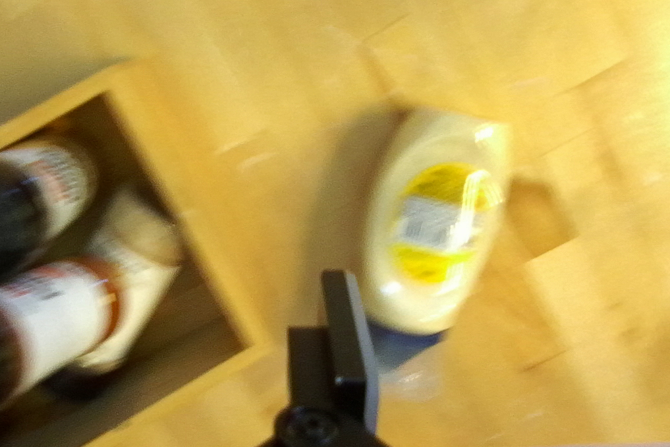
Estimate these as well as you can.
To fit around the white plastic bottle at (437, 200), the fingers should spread 5.8 cm.
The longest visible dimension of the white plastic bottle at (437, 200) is 13.8 cm.
